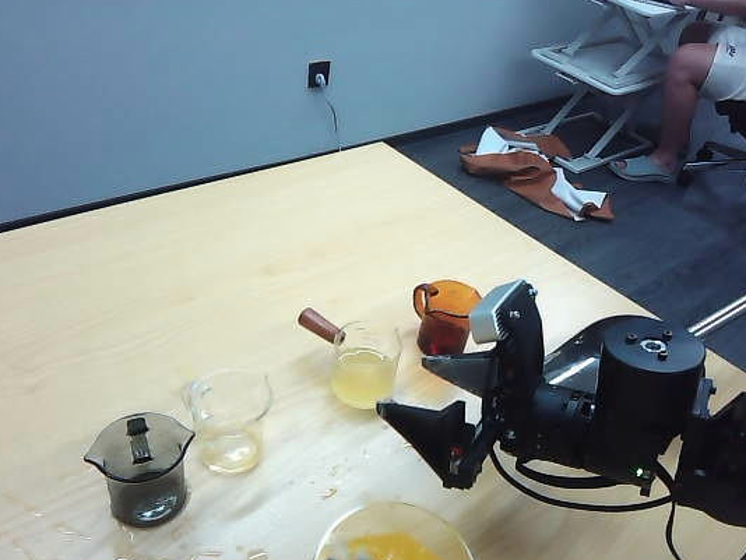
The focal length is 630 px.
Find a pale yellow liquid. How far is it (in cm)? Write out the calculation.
Pixel: (362, 379)
Edge pixels: (334, 370), (393, 386)
Size in pixels = sqrt((393 - 334)^2 + (386 - 370)^2) = 61 px
Physical size ≈ 5.6 cm
Depth = focal length * physical size / size in pixels = 630 * 5.6 / 61 = 57.8 cm
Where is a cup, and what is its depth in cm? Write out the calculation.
Pixel: (229, 401)
Edge pixels: (193, 421), (263, 421)
Size in pixels = 263 - 193 = 70 px
Physical size ≈ 5.8 cm
Depth = focal length * physical size / size in pixels = 630 * 5.8 / 70 = 52.2 cm
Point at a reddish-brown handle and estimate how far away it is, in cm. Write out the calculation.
Pixel: (310, 320)
Edge pixels: (300, 313), (335, 336)
Size in pixels = sqrt((335 - 300)^2 + (336 - 313)^2) = 42 px
Physical size ≈ 4.1 cm
Depth = focal length * physical size / size in pixels = 630 * 4.1 / 42 = 61.5 cm
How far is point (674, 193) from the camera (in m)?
3.01
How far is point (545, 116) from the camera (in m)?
3.48
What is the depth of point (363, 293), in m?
0.70
